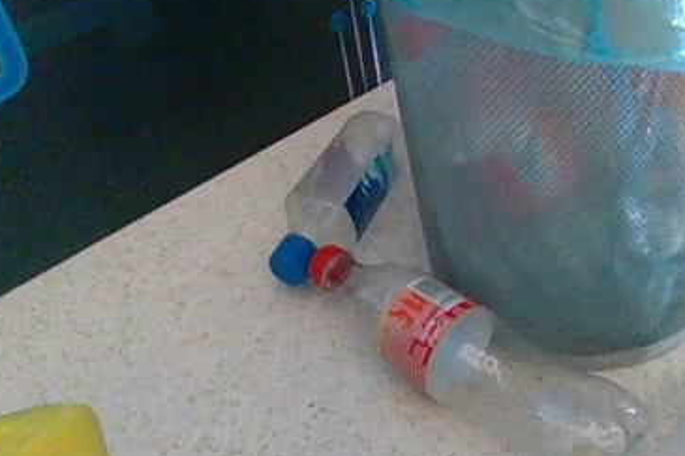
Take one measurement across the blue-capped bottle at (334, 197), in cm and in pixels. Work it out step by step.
Real size ≈ 6.3 cm
Opposite edges: (304, 173), (369, 225)
Size in pixels = √((369 − 304)² + (225 − 173)²) = 83 px
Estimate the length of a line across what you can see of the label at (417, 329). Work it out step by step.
Real size ≈ 5.5 cm
Opposite edges: (396, 366), (444, 286)
Size in pixels = √((444 − 396)² + (366 − 286)²) = 93 px
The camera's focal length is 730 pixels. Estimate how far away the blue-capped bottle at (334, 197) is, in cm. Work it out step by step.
Depth = focal length × real size / size in pixels = 730 × 6.3 / 83 = 55.4 cm
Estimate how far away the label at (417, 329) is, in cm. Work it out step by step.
Depth = focal length × real size / size in pixels = 730 × 5.5 / 93 = 43.2 cm
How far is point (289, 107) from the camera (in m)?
0.682
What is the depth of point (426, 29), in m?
0.340
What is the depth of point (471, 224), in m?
0.419
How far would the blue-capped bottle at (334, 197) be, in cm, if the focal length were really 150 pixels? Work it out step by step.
Depth = focal length × real size / size in pixels = 150 × 6.3 / 83 = 11.4 cm
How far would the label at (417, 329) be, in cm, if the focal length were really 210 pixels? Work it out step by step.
Depth = focal length × real size / size in pixels = 210 × 5.5 / 93 = 12.4 cm
